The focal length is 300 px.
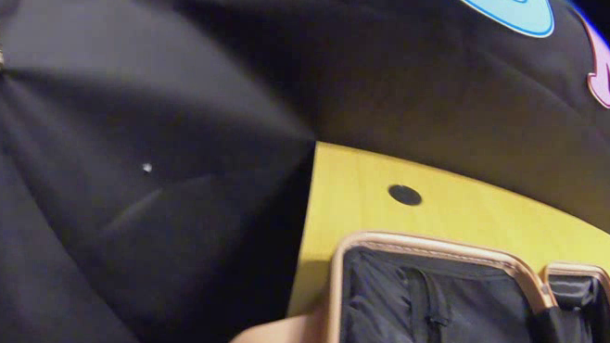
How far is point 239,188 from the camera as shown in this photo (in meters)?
0.558

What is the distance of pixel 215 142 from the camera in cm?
46.2

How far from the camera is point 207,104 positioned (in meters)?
0.407

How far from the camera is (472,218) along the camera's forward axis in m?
0.428

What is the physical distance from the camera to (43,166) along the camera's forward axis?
24.4cm

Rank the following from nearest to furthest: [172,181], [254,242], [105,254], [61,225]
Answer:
[61,225] < [105,254] < [172,181] < [254,242]

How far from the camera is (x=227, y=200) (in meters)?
0.553

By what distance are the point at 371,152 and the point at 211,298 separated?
47.7cm

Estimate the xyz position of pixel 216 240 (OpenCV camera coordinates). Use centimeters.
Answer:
(-17.3, 15.3, 55.9)

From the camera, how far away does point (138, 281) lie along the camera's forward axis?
416 millimetres

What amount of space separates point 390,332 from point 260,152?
0.406 meters

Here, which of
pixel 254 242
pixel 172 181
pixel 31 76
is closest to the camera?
pixel 31 76

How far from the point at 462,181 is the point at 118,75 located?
1.889 feet

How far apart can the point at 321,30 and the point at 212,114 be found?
211mm

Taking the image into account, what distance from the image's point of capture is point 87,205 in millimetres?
316

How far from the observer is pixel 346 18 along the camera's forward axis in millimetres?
342

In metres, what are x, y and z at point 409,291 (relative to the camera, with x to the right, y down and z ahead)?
(0.091, 0.104, 0.218)

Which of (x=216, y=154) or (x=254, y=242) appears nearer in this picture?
(x=216, y=154)

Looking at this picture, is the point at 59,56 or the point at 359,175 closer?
the point at 59,56

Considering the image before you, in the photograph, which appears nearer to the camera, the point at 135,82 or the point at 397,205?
the point at 135,82

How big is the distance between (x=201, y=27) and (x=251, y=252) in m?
0.523

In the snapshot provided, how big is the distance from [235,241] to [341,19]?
0.511m

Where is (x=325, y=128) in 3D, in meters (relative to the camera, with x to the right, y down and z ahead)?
(0.038, -0.085, 0.517)
